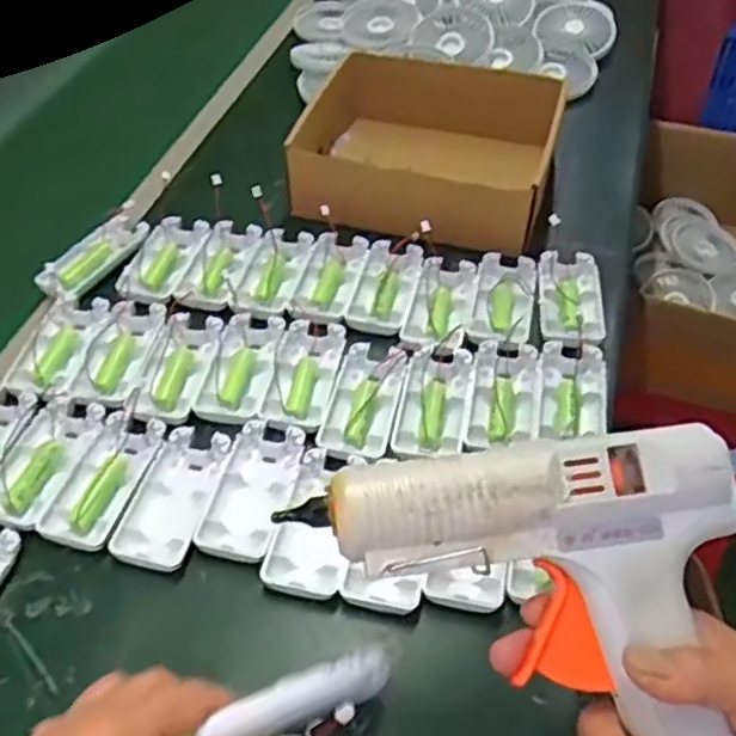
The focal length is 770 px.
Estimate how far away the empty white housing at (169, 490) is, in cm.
47.8
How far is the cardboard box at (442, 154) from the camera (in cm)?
67.3
